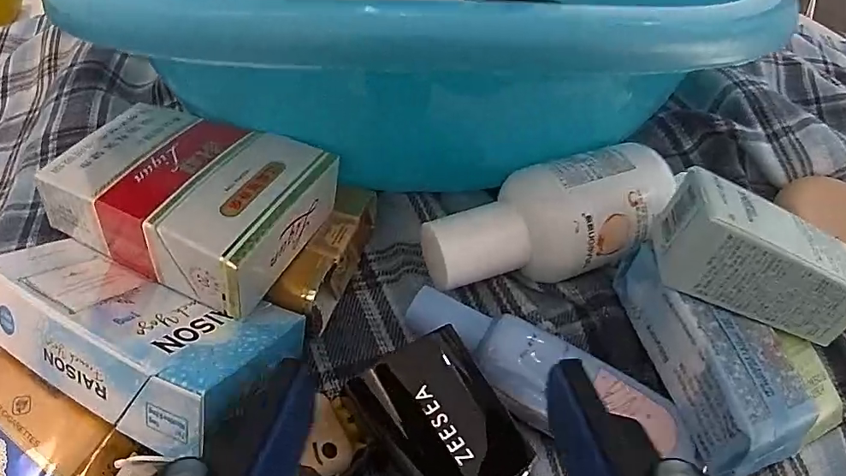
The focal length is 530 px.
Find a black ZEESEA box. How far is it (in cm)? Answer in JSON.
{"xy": [442, 426], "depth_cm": 11.0}
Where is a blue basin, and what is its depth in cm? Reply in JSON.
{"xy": [423, 41], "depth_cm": 9.8}
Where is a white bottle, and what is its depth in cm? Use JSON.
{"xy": [552, 212], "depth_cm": 15.7}
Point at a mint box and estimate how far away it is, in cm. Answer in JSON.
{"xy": [761, 259], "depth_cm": 12.8}
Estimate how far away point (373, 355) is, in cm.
15.8
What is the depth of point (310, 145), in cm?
16.4
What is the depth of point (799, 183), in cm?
19.4
